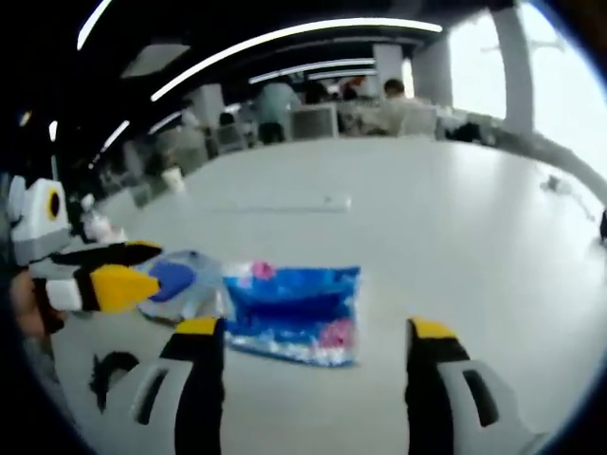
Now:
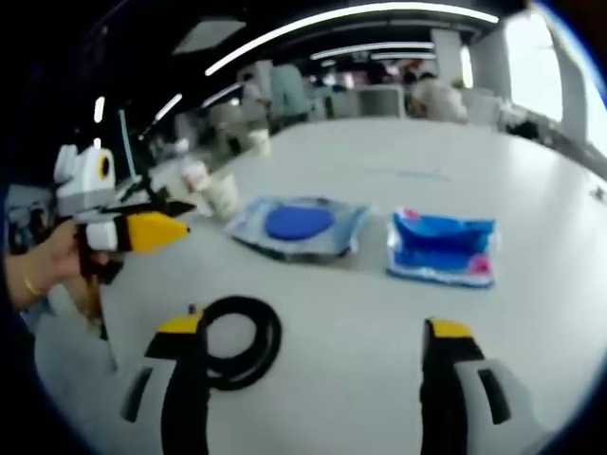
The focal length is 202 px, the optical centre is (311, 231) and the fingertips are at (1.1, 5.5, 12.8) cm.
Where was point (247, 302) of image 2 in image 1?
[127, 358]
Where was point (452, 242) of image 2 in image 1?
[306, 306]
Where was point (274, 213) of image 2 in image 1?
[153, 270]
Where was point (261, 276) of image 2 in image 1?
[137, 335]
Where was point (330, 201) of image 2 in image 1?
[199, 255]
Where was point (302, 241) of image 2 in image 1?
[163, 303]
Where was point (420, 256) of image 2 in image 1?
[269, 326]
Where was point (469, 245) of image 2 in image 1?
[328, 309]
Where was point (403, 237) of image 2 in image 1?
[237, 305]
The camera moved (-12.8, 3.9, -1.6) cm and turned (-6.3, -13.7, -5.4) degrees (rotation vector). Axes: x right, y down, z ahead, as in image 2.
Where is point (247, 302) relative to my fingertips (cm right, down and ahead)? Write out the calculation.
In image 1: (127, 358)
Lens distortion: too large to triangulate
Estimated depth ~ 20.2 cm
Right of the camera ~ -7.0 cm
Down from the camera ~ 7.8 cm
Offset = (right, down, depth) - fingertips = (-7.0, 7.8, 20.2) - (1.1, 5.5, 12.8) = (-8.1, 2.3, 7.4) cm
Is that point where the fingertips would close? no
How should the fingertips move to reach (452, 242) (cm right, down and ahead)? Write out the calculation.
In image 1: (306, 306)
Lens distortion: too large to triangulate
Estimated depth ~ 18.0 cm
Right of the camera ~ 15.4 cm
Down from the camera ~ 1.2 cm
Offset = (right, down, depth) - fingertips = (15.4, 1.2, 18.0) - (1.1, 5.5, 12.8) = (14.3, -4.3, 5.2) cm
Is that point where the fingertips would close? no
